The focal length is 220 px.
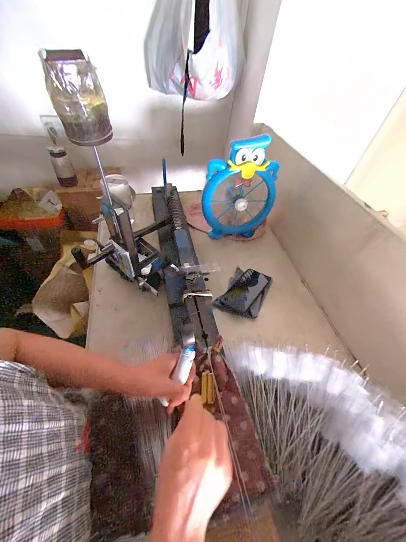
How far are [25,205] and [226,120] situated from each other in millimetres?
1124

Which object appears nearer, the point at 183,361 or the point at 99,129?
the point at 99,129

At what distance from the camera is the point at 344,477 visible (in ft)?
1.09

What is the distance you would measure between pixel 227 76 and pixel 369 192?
1319mm

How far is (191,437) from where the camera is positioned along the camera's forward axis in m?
0.24

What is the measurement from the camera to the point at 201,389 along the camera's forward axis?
40.9 centimetres

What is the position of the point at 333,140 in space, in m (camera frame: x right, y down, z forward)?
(0.720, -0.720, 1.203)

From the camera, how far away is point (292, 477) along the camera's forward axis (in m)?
0.35

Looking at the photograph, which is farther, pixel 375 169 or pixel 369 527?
pixel 375 169

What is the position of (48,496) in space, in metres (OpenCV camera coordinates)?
(-0.149, 0.217, 0.210)

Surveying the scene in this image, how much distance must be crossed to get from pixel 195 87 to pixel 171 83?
0.13 m

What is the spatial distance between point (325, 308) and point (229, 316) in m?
0.27

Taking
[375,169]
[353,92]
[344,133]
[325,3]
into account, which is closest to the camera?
[325,3]

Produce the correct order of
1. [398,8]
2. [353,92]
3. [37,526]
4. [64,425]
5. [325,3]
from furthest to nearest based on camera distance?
[353,92], [398,8], [325,3], [64,425], [37,526]

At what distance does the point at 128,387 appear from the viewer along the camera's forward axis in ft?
1.09

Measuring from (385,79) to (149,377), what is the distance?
160.6 centimetres

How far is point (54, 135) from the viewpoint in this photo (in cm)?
103.3

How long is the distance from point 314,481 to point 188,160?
142.2 centimetres

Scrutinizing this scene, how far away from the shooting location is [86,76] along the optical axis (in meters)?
0.24

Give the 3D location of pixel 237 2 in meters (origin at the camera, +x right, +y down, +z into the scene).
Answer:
(0.113, -0.890, 0.725)

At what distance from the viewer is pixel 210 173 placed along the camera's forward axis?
63.3cm

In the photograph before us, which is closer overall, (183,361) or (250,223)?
(183,361)

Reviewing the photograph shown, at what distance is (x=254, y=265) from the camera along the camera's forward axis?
2.455ft
